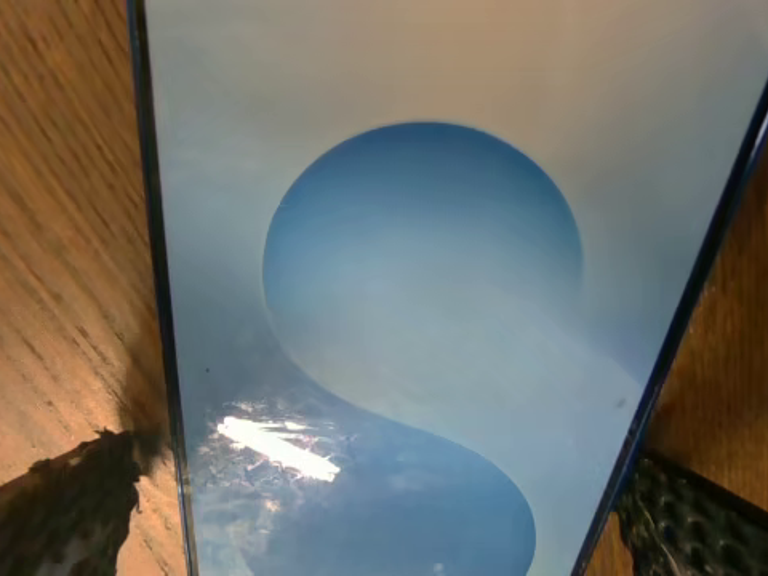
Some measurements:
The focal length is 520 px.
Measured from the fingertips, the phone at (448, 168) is 5.7 cm away.
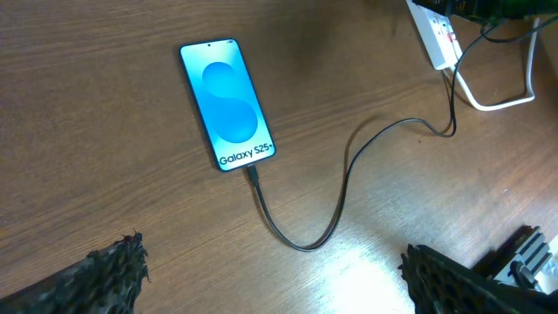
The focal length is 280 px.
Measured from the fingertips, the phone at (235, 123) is 26.5 cm away.
